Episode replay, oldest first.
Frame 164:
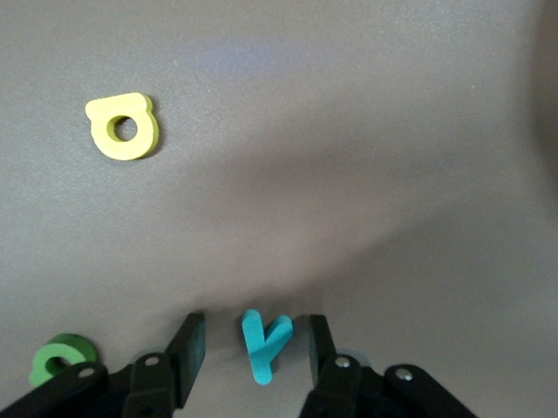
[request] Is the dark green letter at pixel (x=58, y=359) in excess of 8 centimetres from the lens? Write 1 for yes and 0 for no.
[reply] 1
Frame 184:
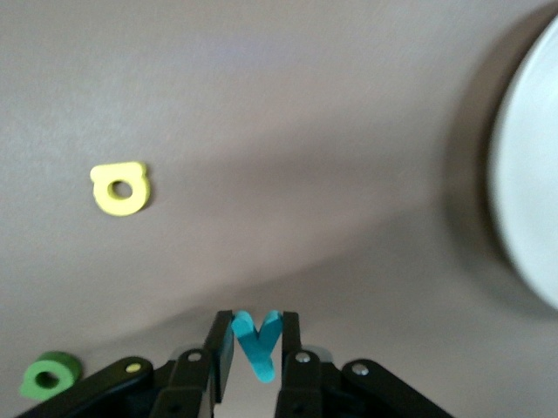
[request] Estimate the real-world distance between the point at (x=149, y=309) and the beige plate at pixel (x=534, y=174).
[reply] About 22.9 centimetres apart.
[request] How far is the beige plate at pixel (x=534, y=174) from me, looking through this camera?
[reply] Estimated at 19.1 centimetres.
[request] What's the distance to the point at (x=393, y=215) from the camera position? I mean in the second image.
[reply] The depth is 19.1 centimetres.
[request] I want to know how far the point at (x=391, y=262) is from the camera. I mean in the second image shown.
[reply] 19.6 centimetres from the camera.
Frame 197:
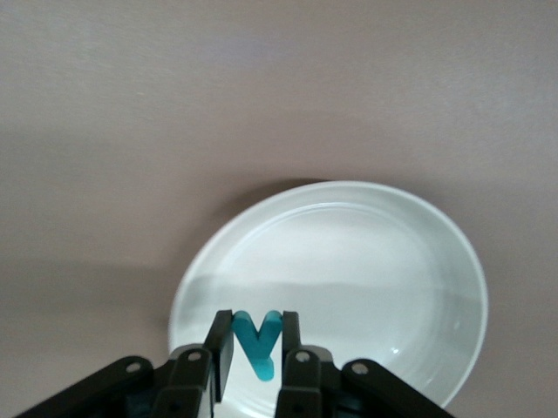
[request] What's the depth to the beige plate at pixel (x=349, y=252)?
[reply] The beige plate at pixel (x=349, y=252) sits about 21.8 centimetres away.
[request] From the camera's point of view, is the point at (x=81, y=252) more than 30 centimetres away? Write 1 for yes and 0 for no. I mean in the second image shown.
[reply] 0
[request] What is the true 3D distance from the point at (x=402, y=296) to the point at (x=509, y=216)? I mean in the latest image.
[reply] About 9.2 centimetres, straight-line.
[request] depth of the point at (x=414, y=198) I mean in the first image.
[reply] The depth is 15.1 centimetres.
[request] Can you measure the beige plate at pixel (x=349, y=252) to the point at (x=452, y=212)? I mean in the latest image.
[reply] Approximately 7.6 centimetres.
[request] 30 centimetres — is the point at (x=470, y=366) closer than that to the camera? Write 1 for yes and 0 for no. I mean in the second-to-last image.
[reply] 1
